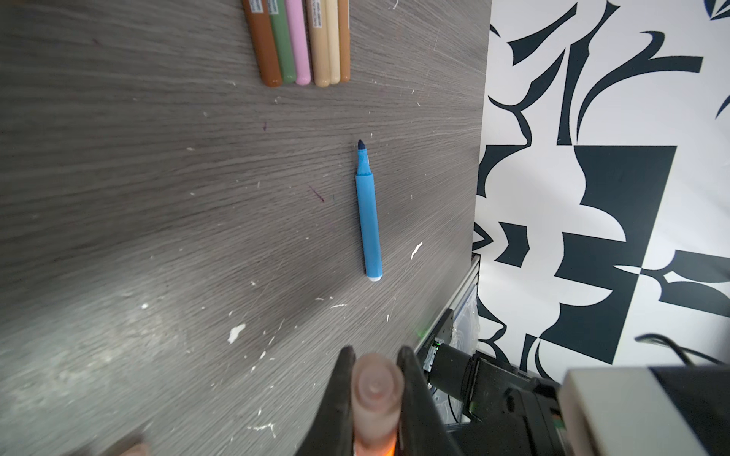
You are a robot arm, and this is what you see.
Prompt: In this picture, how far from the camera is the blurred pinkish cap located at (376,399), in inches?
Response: Approx. 2.7 in.

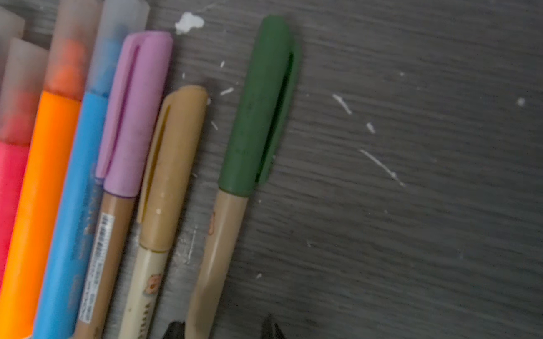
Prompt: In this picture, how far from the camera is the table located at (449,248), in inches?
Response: Approx. 4.6 in.

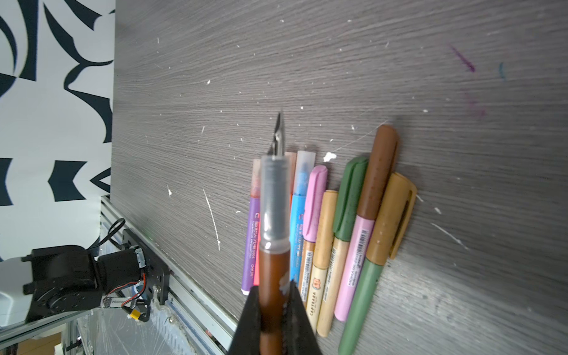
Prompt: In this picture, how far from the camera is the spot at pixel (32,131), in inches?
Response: Approx. 17.6 in.

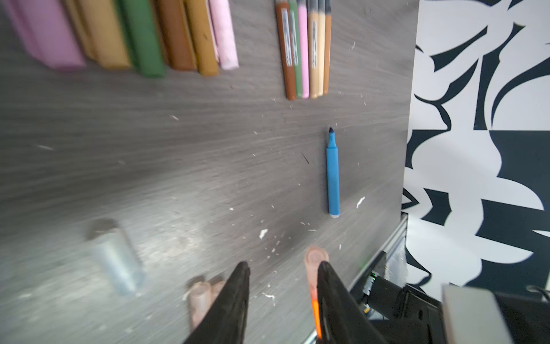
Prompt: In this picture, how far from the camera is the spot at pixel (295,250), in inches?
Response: Approx. 9.6 in.

